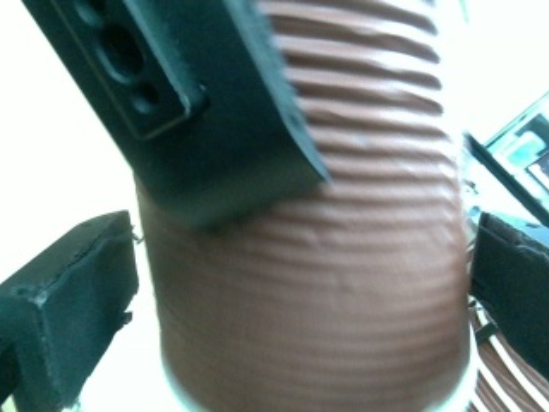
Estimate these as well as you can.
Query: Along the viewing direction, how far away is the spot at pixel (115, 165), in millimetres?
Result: Maybe 235 mm.
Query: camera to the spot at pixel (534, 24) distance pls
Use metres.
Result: Roughly 1.764 m.
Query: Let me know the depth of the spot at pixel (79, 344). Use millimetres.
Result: Roughly 63 mm from the viewpoint.
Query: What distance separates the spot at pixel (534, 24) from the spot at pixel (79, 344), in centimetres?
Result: Best guess: 229.7 cm.
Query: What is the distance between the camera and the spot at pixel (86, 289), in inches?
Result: I'd say 2.5 in.
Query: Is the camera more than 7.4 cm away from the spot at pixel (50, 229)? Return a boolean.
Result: True
